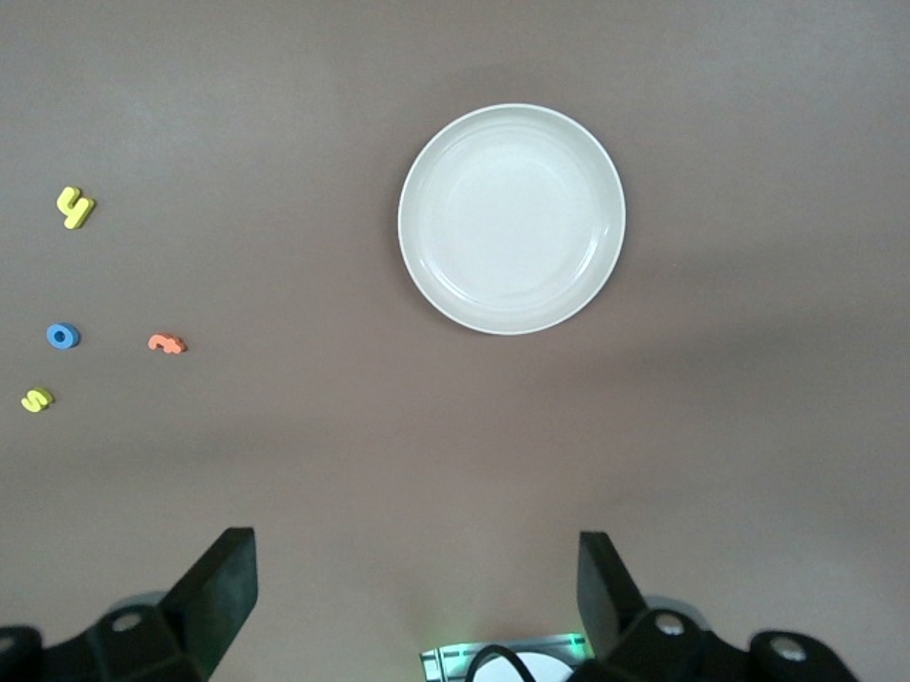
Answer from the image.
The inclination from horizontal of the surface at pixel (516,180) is 1°.
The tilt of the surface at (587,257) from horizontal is 23°.
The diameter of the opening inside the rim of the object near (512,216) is 187 mm.
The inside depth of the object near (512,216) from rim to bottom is 17 mm.
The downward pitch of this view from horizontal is 73°.
